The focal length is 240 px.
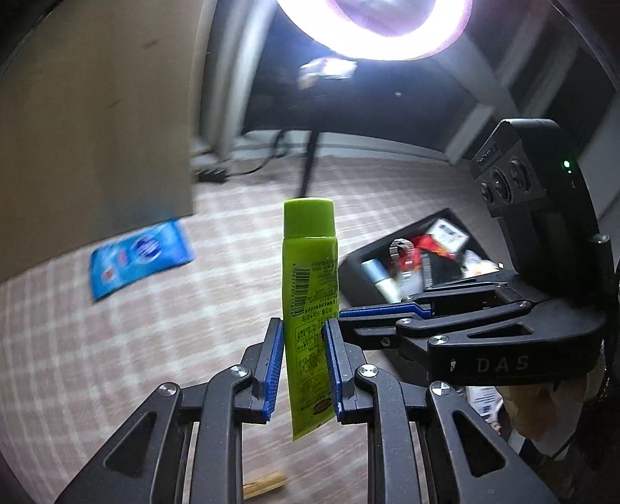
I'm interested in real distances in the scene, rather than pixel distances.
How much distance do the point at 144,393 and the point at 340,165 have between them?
44.2 cm

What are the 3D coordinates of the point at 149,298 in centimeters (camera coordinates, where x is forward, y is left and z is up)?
(19.2, 15.2, -3.6)

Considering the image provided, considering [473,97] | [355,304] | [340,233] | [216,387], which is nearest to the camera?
[216,387]

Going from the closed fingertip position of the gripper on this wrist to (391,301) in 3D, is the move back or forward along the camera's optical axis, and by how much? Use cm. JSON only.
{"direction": "forward", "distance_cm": 9.6}

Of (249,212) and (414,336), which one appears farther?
(249,212)

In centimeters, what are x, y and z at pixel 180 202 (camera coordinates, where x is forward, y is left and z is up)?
(24.5, 14.8, 6.8)

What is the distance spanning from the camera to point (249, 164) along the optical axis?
0.34 metres

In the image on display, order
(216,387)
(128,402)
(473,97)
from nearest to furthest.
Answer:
(216,387) < (128,402) < (473,97)

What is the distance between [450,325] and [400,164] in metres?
0.53

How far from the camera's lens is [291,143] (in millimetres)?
397

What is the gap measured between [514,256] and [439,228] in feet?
0.93

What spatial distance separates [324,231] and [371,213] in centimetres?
28.1

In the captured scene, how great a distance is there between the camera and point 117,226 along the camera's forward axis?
215mm

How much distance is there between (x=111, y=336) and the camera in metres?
0.16

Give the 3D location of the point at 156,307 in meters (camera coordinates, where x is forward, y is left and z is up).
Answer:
(0.190, 0.142, -0.044)

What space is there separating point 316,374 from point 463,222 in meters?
0.53

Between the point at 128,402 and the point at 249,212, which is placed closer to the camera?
the point at 128,402

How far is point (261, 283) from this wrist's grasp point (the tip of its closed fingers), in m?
0.12

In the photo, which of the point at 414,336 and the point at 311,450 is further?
the point at 311,450

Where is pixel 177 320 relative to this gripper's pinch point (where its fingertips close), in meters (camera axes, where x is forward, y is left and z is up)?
(0.062, 0.119, -0.020)

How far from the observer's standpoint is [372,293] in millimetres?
235

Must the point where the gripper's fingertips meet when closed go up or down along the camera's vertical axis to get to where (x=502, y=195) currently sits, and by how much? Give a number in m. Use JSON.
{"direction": "up", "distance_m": 0.069}

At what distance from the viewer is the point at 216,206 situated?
10.91 inches

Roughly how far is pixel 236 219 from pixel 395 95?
0.48 metres

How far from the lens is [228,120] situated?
302mm

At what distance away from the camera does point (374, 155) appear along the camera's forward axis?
48.6 cm

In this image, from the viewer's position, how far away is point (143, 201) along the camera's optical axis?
218 millimetres
